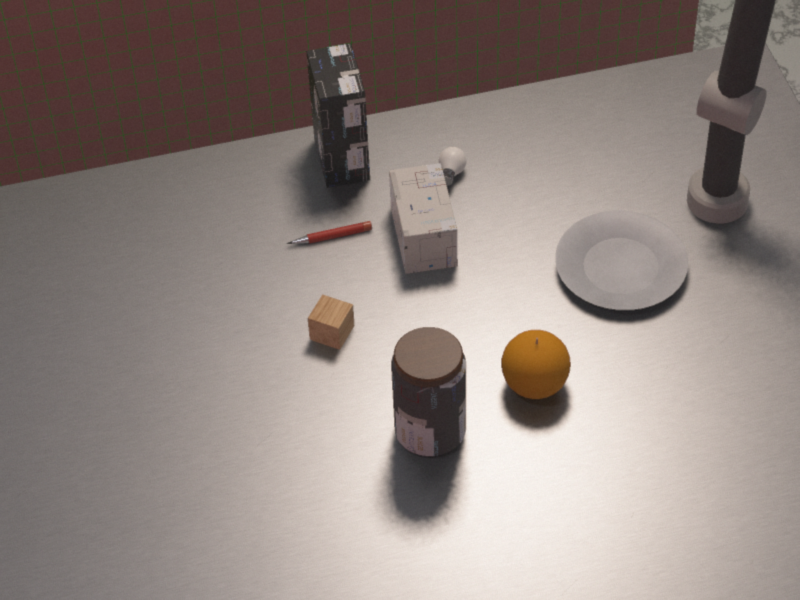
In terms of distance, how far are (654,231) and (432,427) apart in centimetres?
45.2

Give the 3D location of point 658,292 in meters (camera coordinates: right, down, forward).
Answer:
(0.324, -0.009, 2.362)

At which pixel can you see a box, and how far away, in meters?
(339, 115), 2.417 meters

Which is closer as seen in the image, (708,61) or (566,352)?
(566,352)

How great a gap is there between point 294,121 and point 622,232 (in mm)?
703

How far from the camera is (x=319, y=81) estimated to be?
7.902 feet

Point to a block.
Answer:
[331,321]

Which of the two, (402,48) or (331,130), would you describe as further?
(402,48)

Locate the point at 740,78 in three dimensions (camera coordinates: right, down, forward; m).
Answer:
(0.414, -0.269, 2.286)

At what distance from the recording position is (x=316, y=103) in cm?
243.6

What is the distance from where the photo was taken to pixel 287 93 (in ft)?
9.483

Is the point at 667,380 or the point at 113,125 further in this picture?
the point at 113,125

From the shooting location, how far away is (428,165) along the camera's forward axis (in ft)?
7.989

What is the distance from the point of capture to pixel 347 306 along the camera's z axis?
91.47 inches

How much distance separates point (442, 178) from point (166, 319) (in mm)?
396

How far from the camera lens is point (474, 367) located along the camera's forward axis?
2310mm

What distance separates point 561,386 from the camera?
2249 millimetres

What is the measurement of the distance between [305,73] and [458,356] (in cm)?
86.7

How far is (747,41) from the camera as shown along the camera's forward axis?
2254mm
